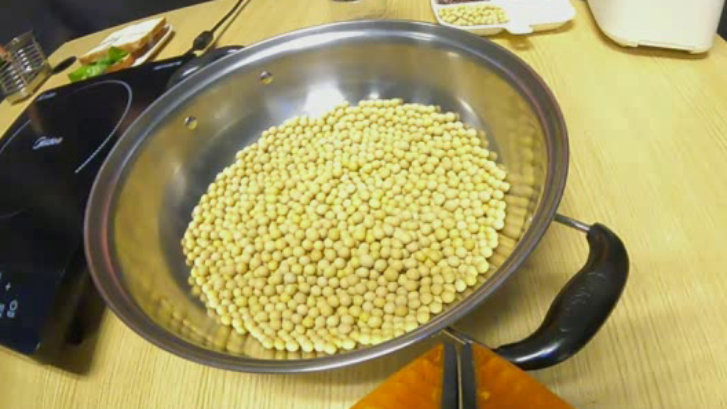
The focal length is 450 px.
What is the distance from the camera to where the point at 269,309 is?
0.725 ft

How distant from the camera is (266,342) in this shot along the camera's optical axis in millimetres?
208

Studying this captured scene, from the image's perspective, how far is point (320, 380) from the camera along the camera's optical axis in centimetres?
20.1

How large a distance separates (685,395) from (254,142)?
31.8cm

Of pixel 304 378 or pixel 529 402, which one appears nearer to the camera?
pixel 529 402

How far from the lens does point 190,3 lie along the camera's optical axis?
2.325 feet

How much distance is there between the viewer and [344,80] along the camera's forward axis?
31.5 cm

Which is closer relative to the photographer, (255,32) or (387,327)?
(387,327)

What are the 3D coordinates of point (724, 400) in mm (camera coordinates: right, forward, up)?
(163, 139, -116)

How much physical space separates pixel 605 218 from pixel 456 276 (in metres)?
0.10

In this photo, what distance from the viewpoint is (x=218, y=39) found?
53.3 centimetres

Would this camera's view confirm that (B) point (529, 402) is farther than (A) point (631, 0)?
No

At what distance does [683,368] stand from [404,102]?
0.26 meters

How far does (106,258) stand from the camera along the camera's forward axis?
0.21 m

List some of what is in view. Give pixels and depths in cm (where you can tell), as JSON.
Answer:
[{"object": "sandwich", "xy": [117, 51], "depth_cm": 47.8}, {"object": "black induction cooktop", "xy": [25, 192]}, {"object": "small metal holder", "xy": [17, 66]}, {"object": "wide steel pot", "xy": [176, 152], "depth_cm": 28.7}]

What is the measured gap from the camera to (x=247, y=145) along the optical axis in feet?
1.02

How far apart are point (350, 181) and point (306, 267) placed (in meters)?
0.07

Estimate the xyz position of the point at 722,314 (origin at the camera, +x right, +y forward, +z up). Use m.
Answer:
(0.182, 0.169, -0.074)
